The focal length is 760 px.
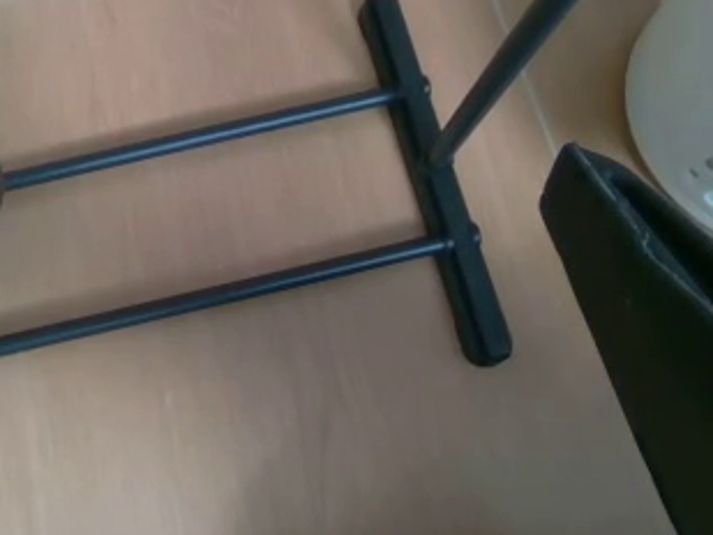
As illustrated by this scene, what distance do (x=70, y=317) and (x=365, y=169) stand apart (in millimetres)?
342

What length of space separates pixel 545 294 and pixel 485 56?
0.876 ft

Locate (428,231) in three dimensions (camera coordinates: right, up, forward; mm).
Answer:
(70, 38, 800)

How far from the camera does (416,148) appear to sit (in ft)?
2.632

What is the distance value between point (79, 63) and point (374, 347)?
1.445ft

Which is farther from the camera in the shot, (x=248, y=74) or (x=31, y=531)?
(x=248, y=74)

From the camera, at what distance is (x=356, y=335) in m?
0.770

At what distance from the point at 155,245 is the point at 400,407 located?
28.9cm

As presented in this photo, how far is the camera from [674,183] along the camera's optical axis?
2.667 feet

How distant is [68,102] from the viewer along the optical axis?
0.775 meters

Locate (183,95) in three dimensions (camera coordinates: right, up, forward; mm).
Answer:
(-187, 188, 797)

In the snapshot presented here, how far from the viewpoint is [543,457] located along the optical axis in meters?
0.770

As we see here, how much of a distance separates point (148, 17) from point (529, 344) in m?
0.533

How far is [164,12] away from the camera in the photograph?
0.815m

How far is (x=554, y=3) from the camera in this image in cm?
48.8

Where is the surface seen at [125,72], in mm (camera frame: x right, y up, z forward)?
(-252, 215, 793)

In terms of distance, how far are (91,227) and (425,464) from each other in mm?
404

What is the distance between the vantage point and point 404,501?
0.741m

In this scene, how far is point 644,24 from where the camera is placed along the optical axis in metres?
0.892
